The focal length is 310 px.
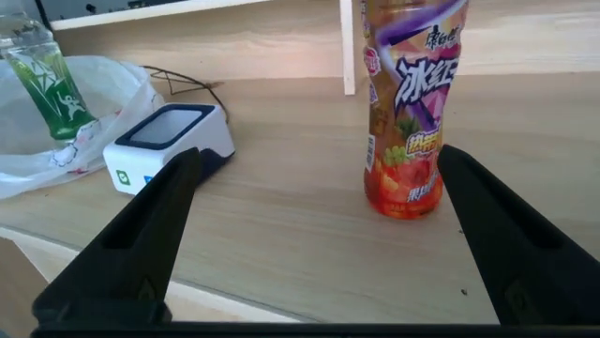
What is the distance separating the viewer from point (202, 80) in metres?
0.764

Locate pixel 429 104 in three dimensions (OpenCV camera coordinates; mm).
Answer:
(85, -42, 201)

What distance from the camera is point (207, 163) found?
1.157 feet

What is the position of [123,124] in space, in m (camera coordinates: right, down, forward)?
(-0.252, -0.063, 0.440)

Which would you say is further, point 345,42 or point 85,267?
point 345,42

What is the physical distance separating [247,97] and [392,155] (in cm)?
42.7

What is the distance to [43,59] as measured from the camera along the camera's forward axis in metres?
0.446

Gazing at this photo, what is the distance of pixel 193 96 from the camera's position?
2.169ft

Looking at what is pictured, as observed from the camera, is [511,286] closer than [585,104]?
Yes

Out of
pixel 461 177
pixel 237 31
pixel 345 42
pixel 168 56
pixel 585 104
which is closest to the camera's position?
pixel 461 177

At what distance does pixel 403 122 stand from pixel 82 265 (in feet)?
0.628

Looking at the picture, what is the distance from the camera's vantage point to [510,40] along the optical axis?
461 millimetres

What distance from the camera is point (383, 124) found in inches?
8.61

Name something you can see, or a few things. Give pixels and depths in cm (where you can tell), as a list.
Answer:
- white scanner box (169,148): 30.6 cm
- green-labelled clear bottle (42,84)
- orange drink bottle (408,113): 20.4 cm
- white shopping bag (98,150)

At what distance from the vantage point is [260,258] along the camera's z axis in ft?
0.768

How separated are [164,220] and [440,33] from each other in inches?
6.79

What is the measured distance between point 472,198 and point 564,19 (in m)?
0.498

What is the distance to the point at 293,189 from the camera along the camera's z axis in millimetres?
308
